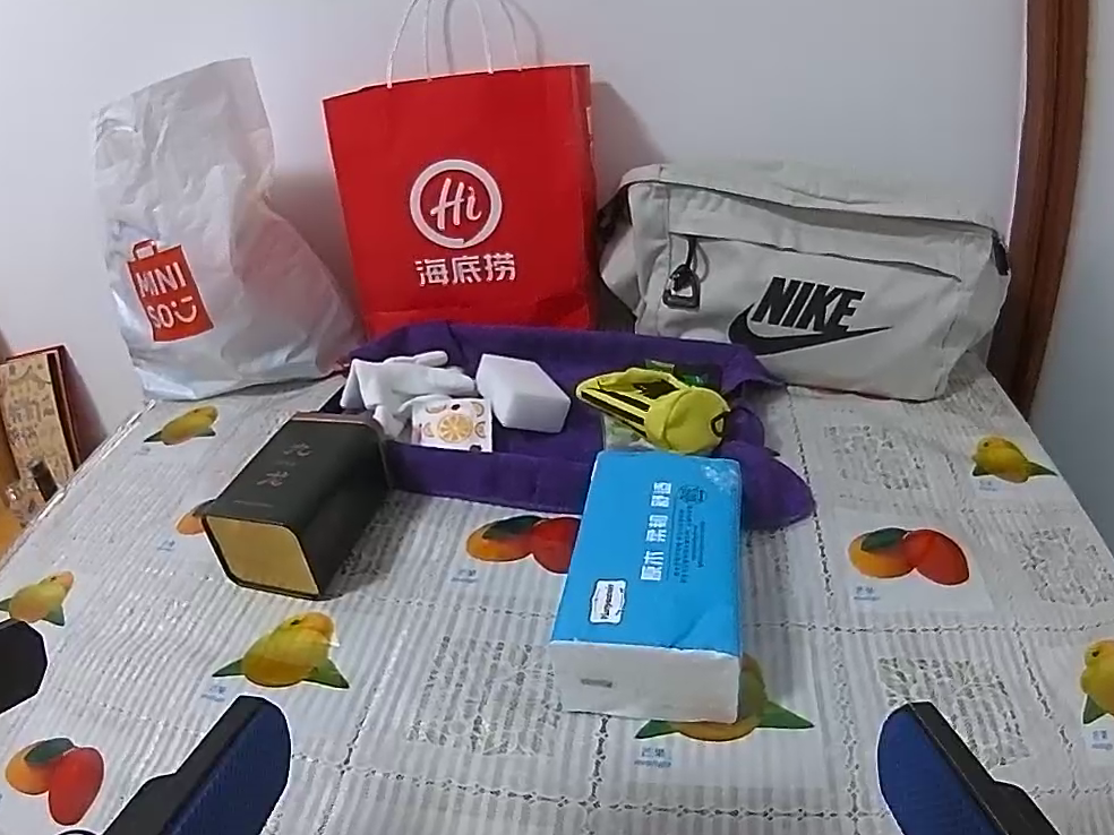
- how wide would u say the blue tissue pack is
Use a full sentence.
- The width across the blue tissue pack works out to 3.4 inches.
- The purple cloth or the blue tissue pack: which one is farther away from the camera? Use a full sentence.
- Of the purple cloth and the blue tissue pack, the one sitting further away is the purple cloth.
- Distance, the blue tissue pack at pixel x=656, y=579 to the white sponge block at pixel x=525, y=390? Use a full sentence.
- As the crow flies, the blue tissue pack to the white sponge block is 9.4 inches.
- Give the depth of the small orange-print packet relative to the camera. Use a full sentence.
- The camera depth at the small orange-print packet is 20.5 inches.
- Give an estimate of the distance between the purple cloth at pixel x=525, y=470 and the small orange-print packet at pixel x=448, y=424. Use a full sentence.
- The real-world distance between the purple cloth and the small orange-print packet is approximately 3.7 inches.
